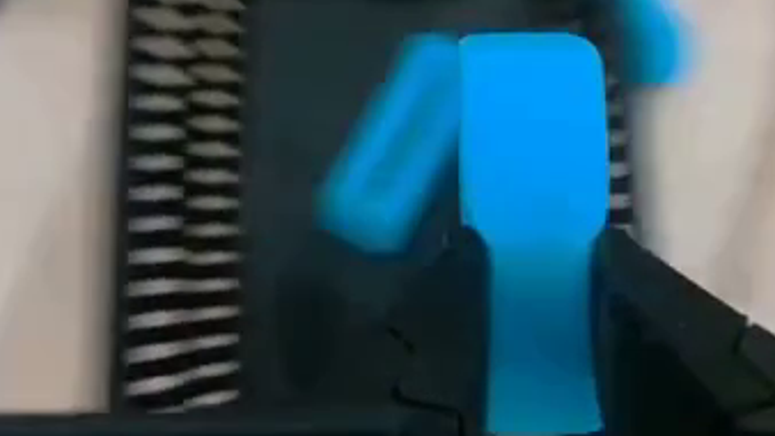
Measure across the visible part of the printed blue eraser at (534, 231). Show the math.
True size ~ 5.0 cm
Opposite edges: (534, 33), (534, 434)
Size in pixels = 434 - 33 = 401 px
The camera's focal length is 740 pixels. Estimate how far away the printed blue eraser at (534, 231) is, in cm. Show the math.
Depth = focal length * true size / size in pixels = 740 * 5.0 / 401 = 9.2 cm
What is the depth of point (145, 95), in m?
0.17
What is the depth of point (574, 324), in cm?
9.0
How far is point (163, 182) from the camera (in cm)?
17.9
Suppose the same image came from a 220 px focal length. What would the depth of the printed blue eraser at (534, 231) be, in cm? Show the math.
Depth = focal length * true size / size in pixels = 220 * 5.0 / 401 = 2.7 cm
